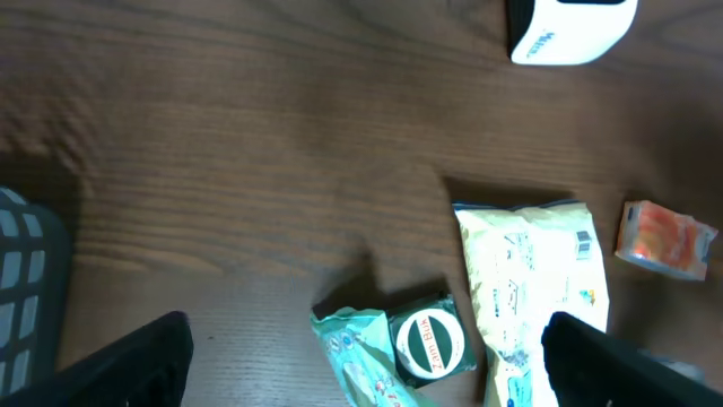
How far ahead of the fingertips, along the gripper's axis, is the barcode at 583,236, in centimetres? Around 18.3 cm.
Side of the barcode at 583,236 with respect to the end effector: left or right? Right.
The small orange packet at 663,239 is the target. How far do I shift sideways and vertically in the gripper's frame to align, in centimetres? Right 25.9 cm; down 9.3 cm.
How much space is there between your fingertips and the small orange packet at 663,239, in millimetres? Around 340 mm.
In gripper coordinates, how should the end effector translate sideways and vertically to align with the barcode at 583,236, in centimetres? Right 17.7 cm; down 8.1 cm.
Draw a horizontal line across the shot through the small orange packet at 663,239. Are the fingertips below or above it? Below.
